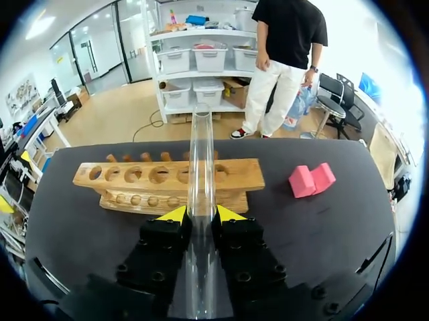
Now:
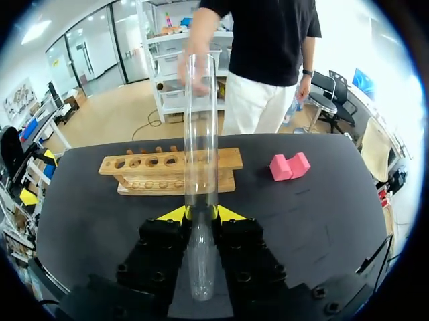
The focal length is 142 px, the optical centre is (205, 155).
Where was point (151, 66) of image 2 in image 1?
[154, 65]
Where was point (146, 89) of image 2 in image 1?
[149, 88]
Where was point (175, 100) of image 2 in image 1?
[178, 100]
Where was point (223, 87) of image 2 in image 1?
[229, 88]
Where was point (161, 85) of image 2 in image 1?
[164, 84]
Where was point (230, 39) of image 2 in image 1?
[238, 39]
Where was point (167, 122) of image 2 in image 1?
[170, 122]
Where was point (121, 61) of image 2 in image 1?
[125, 60]
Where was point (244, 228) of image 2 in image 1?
on the gripper
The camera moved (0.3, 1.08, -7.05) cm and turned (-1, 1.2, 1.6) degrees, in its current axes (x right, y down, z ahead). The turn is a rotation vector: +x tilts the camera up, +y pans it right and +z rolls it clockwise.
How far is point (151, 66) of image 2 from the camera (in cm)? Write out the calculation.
Same point in image 1: (154, 65)
Lens distortion: too large to triangulate
Estimated depth: about 109.0 cm
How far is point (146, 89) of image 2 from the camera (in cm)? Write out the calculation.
Same point in image 1: (149, 88)
Lens distortion: too large to triangulate
Estimated depth: about 236.1 cm
